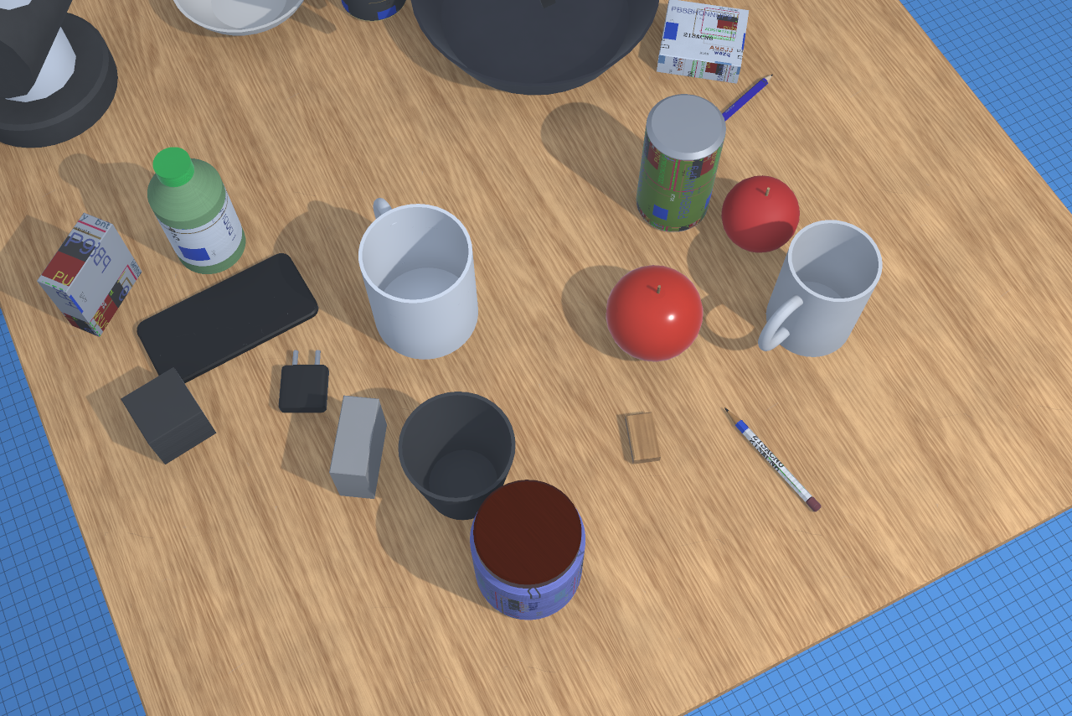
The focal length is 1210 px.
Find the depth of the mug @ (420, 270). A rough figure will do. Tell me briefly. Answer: It's 107 centimeters away.
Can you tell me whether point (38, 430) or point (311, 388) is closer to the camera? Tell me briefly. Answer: Point (311, 388).
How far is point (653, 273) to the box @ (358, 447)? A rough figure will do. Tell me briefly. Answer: That's roughly 28 centimeters.
